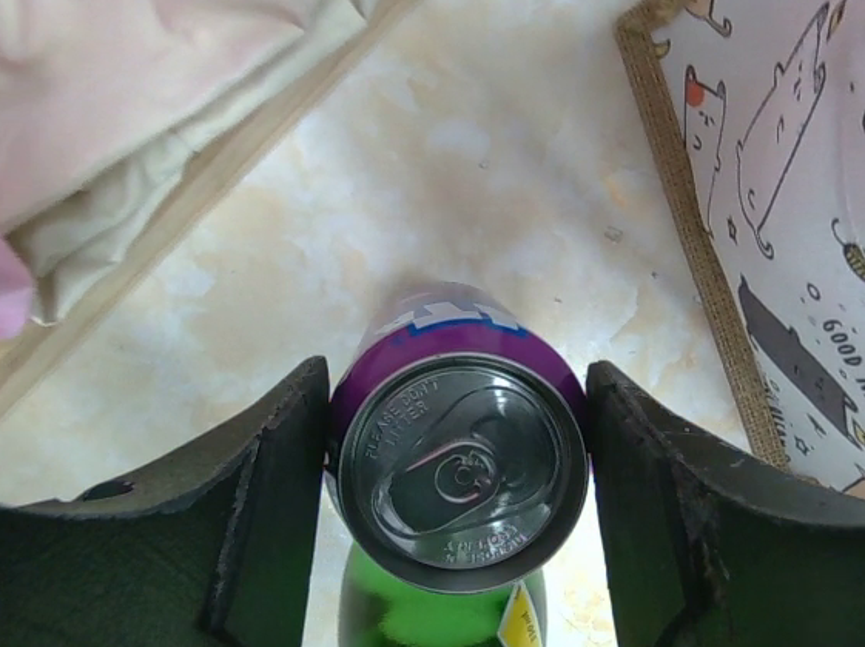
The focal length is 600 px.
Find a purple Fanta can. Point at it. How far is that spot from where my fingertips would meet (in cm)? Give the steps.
Where the fingertips would meet: at (463, 377), depth ≈ 14.9 cm
Purple Fanta can: at (460, 461), depth ≈ 12.3 cm
Ahead = object depth - fingertip depth = 12.3 - 14.9 = -2.6 cm
Right of the fingertips ≈ -0.1 cm
Down from the fingertips ≈ 1.4 cm
Straight-line distance = √(ahead² + right² + down²) = √((-2.6)² + (-0.1)² + 1.4²) = 3.0 cm
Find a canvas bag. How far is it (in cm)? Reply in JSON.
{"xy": [771, 56], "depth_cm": 16.7}
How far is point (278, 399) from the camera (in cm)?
11.5
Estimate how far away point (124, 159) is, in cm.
18.0
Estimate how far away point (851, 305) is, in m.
0.150
